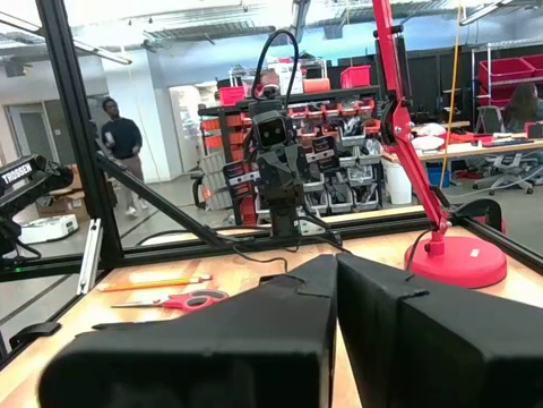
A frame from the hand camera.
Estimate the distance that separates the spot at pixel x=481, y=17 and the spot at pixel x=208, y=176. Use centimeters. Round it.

About 418 centimetres, straight-line.

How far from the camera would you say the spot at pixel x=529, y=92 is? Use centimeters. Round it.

314 centimetres, roughly.

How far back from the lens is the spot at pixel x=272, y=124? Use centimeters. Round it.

I'd say 57 centimetres.

